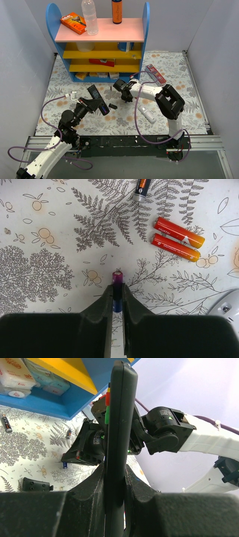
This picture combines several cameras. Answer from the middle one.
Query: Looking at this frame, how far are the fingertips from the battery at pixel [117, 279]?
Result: Looks like 13 millimeters.
